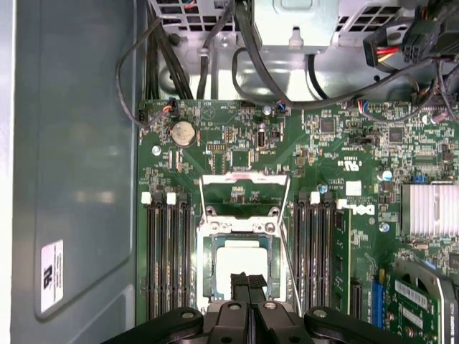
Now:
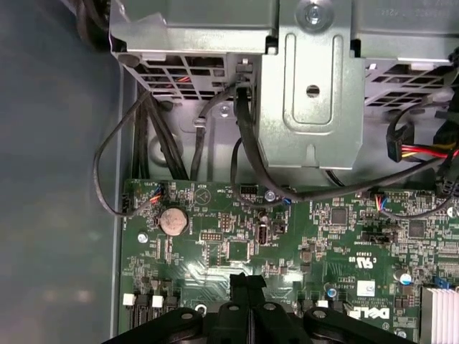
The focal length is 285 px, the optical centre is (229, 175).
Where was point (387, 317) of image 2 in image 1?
[373, 213]
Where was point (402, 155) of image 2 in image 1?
[378, 60]
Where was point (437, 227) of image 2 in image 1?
[413, 133]
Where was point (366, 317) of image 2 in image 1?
[354, 214]
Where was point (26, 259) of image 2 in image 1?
[71, 114]
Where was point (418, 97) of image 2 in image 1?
[391, 13]
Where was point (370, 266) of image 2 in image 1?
[356, 168]
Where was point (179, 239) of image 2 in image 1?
[188, 150]
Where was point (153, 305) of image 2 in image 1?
[168, 202]
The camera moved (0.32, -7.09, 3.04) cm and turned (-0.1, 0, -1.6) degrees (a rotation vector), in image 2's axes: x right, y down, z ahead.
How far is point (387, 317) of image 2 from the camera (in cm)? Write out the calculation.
Match in image 1: (373, 213)
Lens distortion: small
Corrected for the turn = (373, 213) rotated by (0.1, 0, 1.6) degrees = (372, 216)
Shift in y = 216 - 317 = -101 px
Pixels from centre = 216 - 175 = 41 px
Depth = (focal length · move down - pixels from centre · move ahead) / shift = (285 · (-7.09) - 41 · 3.04) / (-101) = (-2020.65 - 124.64) / (-101) = -2145.29 / (-101) = 21.2 cm
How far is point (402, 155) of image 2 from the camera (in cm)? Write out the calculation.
Match in image 1: (378, 60)
Lens distortion: small
Corrected for the turn = (378, 60) rotated by (0.1, 0, 1.6) degrees = (381, 64)
Shift in y = 64 - 155 = -91 px
Pixels from centre = 64 - 175 = -111 px
Depth = (focal length · move down - pixels from centre · move ahead) / shift = (285 · (-7.09) - (-111) · 3.04) / (-91) = (-2020.65 - (-337.44)) / (-91) = -1683.21 / (-91) = 18.5 cm
